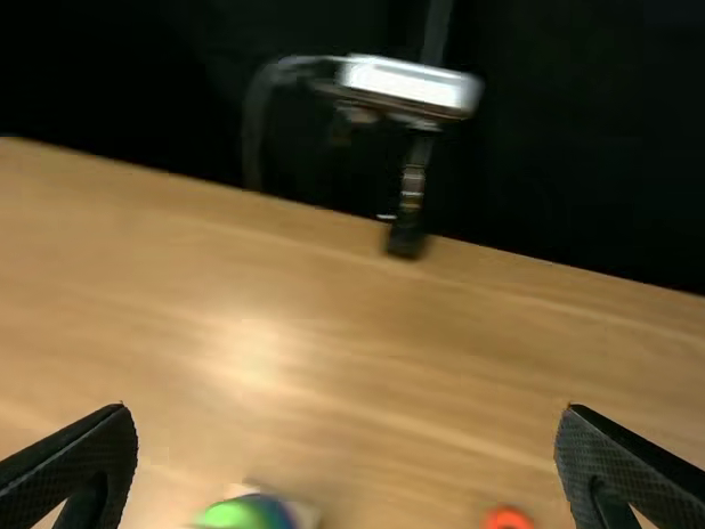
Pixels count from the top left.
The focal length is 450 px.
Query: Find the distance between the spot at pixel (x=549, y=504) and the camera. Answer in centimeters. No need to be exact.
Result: 39
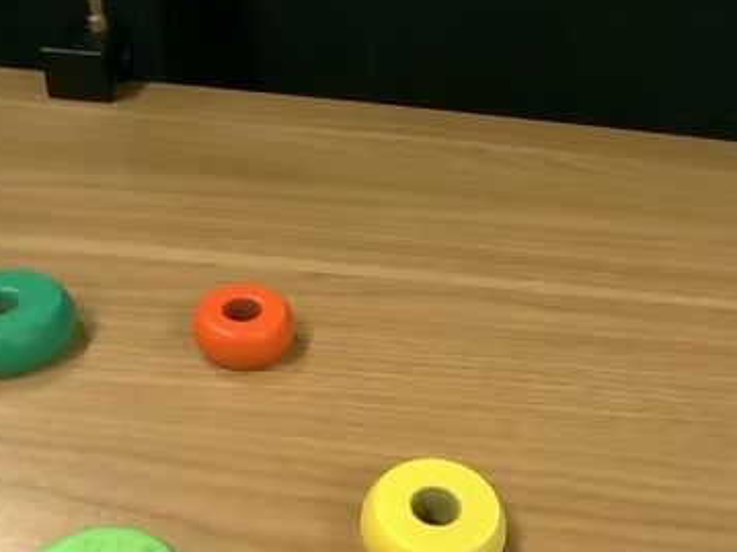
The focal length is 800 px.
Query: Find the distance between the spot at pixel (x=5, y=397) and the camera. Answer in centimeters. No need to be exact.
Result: 32
